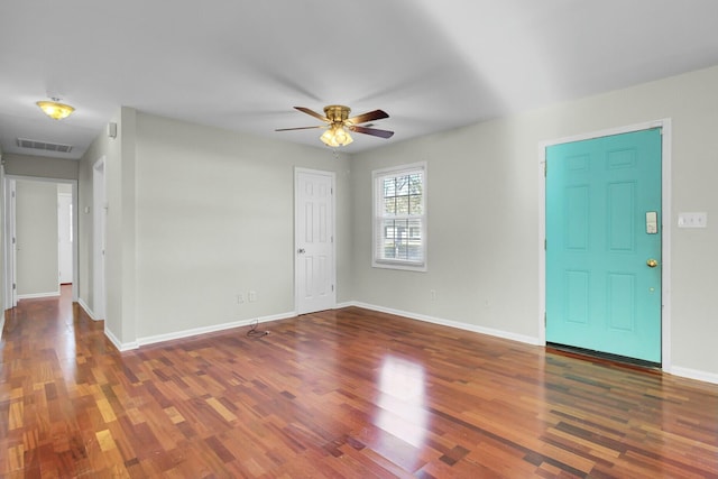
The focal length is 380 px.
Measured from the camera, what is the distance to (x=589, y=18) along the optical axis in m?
2.30

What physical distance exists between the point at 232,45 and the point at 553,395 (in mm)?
3388

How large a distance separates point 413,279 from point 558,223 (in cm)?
204

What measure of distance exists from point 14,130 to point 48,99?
1.66m

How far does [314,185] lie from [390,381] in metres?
3.43

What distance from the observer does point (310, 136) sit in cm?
506

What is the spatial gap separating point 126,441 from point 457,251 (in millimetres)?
3759

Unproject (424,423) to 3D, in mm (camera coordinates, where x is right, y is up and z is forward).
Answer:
(413, -1158, 2383)

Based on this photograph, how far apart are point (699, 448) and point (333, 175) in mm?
4972

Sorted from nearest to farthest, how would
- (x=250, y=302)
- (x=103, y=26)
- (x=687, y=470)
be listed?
(x=687, y=470), (x=103, y=26), (x=250, y=302)

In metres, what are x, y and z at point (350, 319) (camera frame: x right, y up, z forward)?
(-0.12, -1.11, 5.29)

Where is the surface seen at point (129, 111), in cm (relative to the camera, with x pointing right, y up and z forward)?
(-236, 132, 390)

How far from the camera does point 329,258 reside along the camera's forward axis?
591 centimetres

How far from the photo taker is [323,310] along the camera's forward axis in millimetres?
5801

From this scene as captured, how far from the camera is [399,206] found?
18.2ft

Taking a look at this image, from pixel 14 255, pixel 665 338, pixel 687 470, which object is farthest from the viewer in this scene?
pixel 14 255

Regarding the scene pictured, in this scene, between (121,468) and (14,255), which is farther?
(14,255)

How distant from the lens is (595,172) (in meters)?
3.60

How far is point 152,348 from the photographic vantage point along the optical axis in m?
3.96

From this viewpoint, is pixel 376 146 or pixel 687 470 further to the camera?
pixel 376 146

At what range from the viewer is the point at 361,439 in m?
2.21

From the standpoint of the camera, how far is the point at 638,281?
3354 mm
